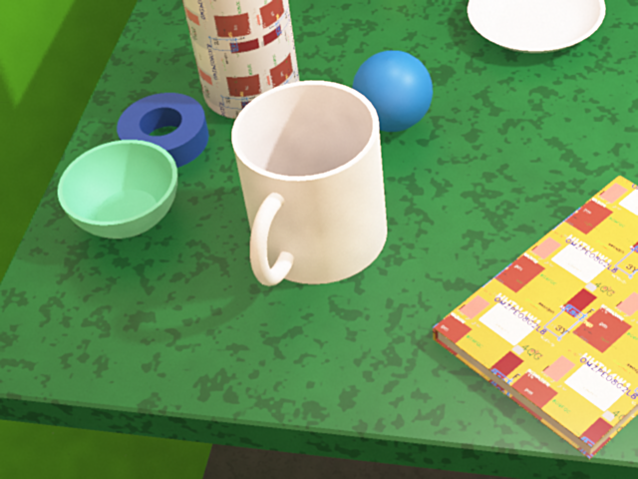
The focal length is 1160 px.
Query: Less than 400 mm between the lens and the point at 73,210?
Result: No.
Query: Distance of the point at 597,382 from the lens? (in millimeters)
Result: 669 mm.
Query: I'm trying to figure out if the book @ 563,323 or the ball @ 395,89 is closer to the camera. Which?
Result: The book.
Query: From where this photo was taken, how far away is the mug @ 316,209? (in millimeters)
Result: 707 mm.
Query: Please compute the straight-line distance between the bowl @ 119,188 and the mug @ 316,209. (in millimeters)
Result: 188 mm.
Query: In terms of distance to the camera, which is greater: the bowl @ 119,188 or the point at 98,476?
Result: The point at 98,476.
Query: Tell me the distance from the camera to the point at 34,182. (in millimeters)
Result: 1092 mm.
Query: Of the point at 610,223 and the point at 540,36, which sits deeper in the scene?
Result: The point at 540,36.
